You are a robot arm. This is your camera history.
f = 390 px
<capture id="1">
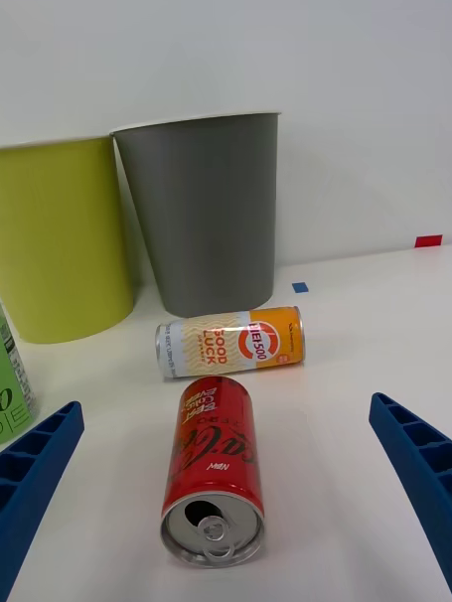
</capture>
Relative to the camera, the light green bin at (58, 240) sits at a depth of 16.9 in.
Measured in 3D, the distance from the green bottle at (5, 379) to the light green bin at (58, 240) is 7.1 in.
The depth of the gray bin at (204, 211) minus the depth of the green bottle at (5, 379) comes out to 4.8 in.
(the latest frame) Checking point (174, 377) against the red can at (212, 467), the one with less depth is the red can at (212, 467).
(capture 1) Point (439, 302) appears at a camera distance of 17.8 in.
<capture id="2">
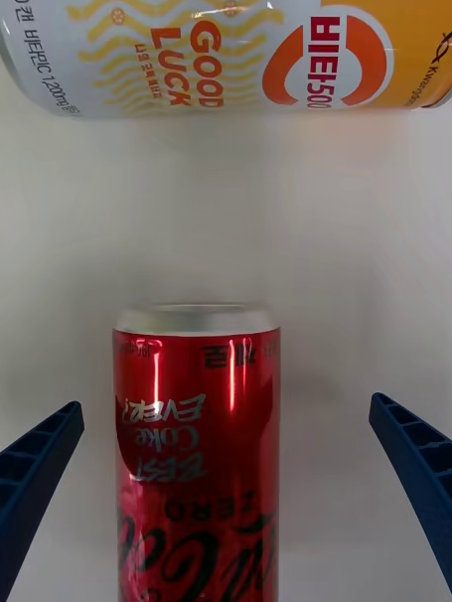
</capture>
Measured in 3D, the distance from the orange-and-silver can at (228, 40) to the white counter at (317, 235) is 2.9 in.
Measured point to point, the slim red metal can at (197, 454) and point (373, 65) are 4.6 in apart.
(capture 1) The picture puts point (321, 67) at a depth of 20.6 in.
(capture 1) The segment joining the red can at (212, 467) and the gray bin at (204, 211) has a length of 11.7 in.
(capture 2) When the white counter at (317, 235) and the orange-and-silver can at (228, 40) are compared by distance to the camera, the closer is the orange-and-silver can.
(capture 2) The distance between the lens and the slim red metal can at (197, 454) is 4.0 in.
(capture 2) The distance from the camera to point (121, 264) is 6.0 in.
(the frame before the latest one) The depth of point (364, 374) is 13.4 in.
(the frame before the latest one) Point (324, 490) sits 9.3 in from the camera.
